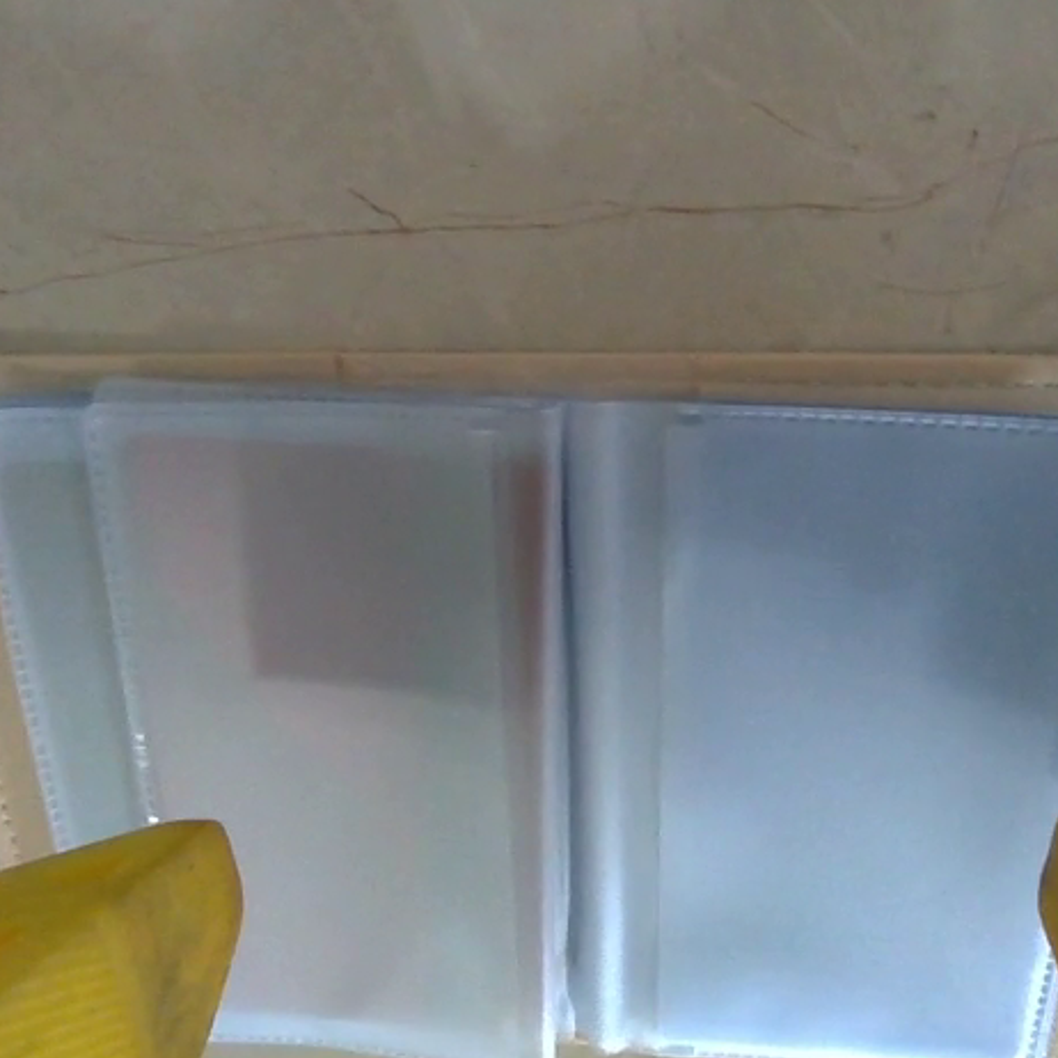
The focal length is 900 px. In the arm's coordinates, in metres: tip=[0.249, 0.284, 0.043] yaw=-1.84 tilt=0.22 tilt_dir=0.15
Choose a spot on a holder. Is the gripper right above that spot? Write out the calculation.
Holder: at (589, 708)
Spot straight below the gripper: (652, 758)
Error right in the image ≈ -0.008 m
Error up in the image ≈ 0.006 m
Image right, in the arm's axes = (cos(yaw), sin(yaw)) = (cos(-1.84), sin(-1.84)) = (-0.266, -0.964)
Image up, in the arm's axes = (-sin(yaw), cos(yaw)) = (0.964, -0.266)
Move = error right × image right + error up × image up = -0.008 × (-0.266, -0.964) + 0.006 × (0.964, -0.266) = (0.008, 0.006) m
Goal = tip + move = (0.249, 0.284) + (0.008, 0.006) = (0.257, 0.290) m
Distance to move = √(0.008² + 0.006²) = 0.010 m
Lined up (within 0.02 m)? 0.010 < 0.02, so yes
